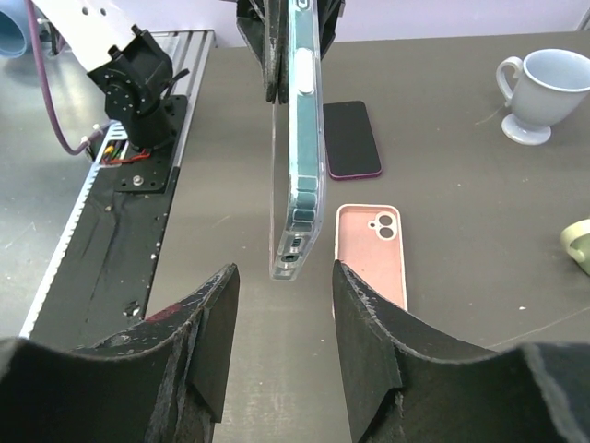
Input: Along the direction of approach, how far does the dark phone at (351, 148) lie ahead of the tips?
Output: 12.7 inches
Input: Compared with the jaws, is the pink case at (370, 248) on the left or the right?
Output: right
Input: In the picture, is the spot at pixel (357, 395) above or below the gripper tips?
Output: below
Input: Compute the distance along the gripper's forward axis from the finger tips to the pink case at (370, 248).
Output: 6.6 inches
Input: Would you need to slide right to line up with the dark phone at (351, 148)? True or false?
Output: true
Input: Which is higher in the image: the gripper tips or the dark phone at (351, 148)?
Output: the dark phone at (351, 148)
